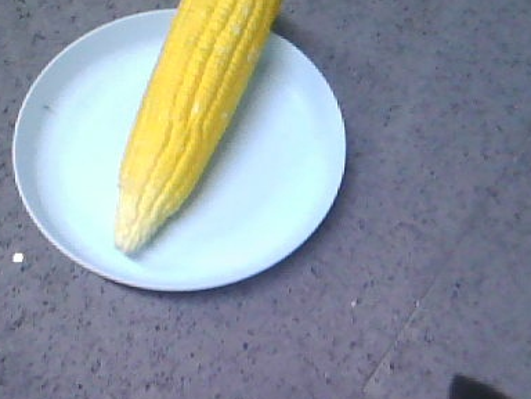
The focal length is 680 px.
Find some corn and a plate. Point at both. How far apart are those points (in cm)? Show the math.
Corn: pixel (230, 4), depth ~ 36.0 cm
Plate: pixel (267, 189), depth ~ 38.6 cm
Gap in the image plane ~ 9.6 cm
Depth gap = 38.6 - 36.0 = 2.6 cm
Total distance = sqrt(gap in the image plane**2 + depth gap**2) = sqrt(9.6**2 + 2.6**2) = 9.9 cm
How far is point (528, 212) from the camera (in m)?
0.387
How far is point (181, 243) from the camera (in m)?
0.372
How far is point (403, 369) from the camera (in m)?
0.350
